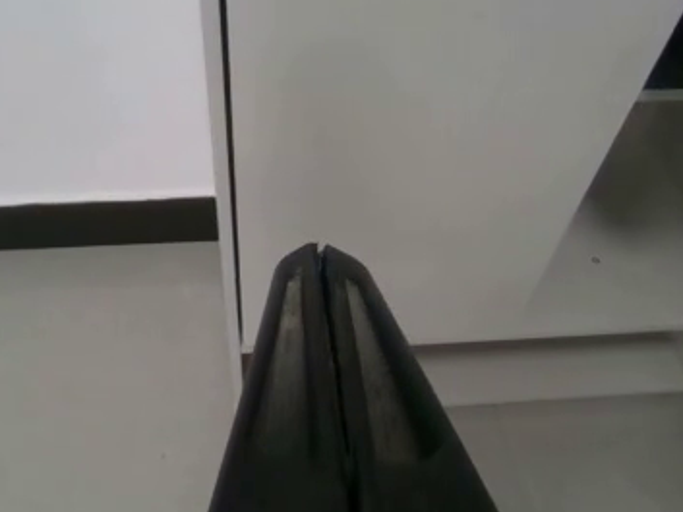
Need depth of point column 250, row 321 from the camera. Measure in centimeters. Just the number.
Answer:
43.9
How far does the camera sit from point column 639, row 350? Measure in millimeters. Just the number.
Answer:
626
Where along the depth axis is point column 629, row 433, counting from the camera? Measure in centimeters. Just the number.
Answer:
59.2
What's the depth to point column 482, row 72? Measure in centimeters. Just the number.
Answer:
32.1
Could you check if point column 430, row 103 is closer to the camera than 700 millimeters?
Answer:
yes
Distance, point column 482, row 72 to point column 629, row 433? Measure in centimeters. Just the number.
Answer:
41.9
